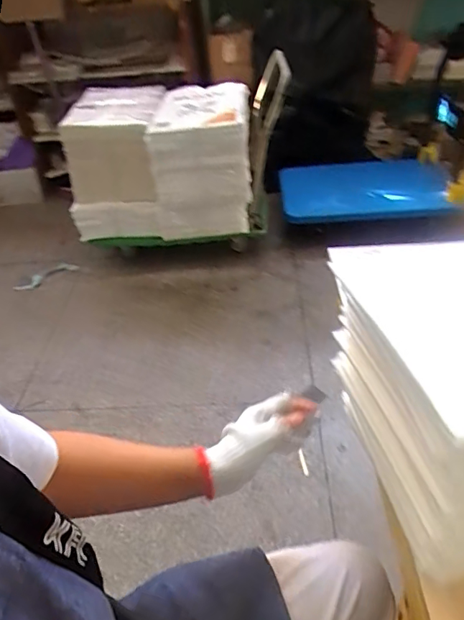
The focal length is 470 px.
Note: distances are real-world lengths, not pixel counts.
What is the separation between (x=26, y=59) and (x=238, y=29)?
0.877m

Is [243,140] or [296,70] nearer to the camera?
[243,140]

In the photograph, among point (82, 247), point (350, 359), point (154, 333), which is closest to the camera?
point (350, 359)

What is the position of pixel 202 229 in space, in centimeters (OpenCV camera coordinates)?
(-11.7, -32.4, 188.6)

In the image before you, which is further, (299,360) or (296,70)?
(296,70)

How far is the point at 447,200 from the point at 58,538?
6.984 ft

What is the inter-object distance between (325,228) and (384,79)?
67.2 centimetres

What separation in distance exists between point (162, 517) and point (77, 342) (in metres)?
0.797

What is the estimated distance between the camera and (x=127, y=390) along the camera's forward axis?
5.383 feet

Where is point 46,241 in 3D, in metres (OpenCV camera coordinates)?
(-0.853, -0.315, 2.162)

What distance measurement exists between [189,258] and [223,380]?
2.126 feet

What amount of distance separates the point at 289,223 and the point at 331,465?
1.146 m

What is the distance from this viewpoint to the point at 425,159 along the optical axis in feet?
7.320

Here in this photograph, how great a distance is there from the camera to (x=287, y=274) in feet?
6.568

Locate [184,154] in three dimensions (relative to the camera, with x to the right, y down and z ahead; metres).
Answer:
(-0.168, -0.548, 1.658)

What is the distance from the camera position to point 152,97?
169.8cm

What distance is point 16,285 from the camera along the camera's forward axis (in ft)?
6.837

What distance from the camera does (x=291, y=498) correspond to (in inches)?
53.46

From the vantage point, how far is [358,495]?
51.77 inches

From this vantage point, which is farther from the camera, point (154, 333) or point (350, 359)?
point (154, 333)

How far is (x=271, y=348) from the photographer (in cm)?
175.2

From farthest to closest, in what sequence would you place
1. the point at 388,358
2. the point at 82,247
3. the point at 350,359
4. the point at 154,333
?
1. the point at 82,247
2. the point at 154,333
3. the point at 350,359
4. the point at 388,358

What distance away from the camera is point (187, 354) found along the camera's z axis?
177.2cm
